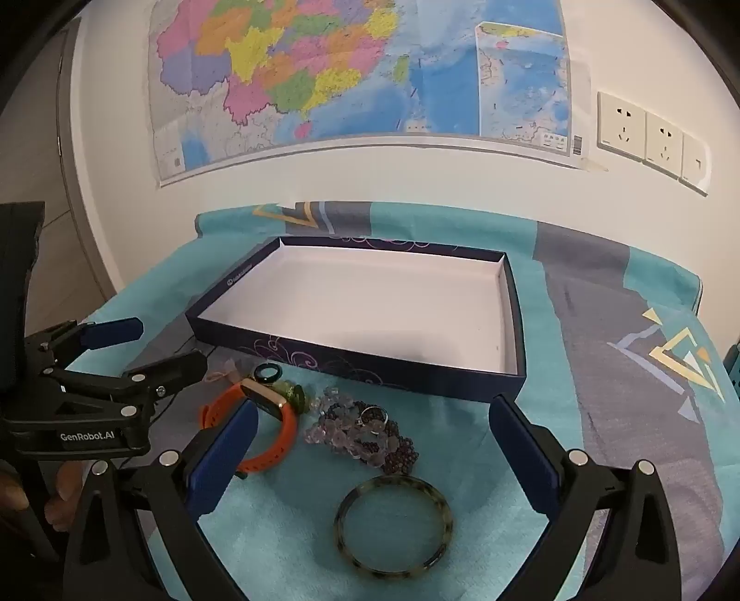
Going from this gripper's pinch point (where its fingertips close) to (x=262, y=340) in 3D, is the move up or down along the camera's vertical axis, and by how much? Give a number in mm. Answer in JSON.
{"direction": "up", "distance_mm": 20}

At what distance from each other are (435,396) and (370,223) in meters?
0.318

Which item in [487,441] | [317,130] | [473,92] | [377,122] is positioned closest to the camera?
[487,441]

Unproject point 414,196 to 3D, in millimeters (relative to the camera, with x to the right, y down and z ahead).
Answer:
(65, -188, 400)

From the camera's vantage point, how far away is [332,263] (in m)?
0.350

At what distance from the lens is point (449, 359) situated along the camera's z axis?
0.215 m

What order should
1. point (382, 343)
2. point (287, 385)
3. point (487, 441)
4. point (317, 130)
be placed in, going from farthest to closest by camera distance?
point (317, 130), point (382, 343), point (287, 385), point (487, 441)

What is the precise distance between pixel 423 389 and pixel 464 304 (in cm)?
11.5

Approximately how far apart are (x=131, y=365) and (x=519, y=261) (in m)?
0.482

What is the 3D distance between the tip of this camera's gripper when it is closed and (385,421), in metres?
0.053

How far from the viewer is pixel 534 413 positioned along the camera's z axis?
0.165 metres

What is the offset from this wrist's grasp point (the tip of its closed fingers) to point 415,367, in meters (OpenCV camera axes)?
(0.027, -0.006, 0.047)

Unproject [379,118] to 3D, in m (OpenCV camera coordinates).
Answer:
(0.012, -0.296, 0.339)

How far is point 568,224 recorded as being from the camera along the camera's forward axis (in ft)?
1.083

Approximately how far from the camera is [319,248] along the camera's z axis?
36.0 cm

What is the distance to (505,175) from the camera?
1.085 feet

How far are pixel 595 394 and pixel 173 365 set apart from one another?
11.19 inches

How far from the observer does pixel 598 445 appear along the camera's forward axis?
133 millimetres

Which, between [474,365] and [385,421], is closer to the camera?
[385,421]

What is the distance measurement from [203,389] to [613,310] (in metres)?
0.428

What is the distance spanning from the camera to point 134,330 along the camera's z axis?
17.1cm

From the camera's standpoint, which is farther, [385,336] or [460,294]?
[460,294]

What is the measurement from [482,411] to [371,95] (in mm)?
423

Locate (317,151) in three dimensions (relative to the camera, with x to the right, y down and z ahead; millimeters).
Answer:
(-88, -277, 401)

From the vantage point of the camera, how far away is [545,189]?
1.043 ft

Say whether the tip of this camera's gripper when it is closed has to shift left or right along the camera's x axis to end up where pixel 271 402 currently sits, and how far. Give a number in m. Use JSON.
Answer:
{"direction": "left", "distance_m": 0.066}

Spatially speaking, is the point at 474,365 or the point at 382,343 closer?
the point at 474,365
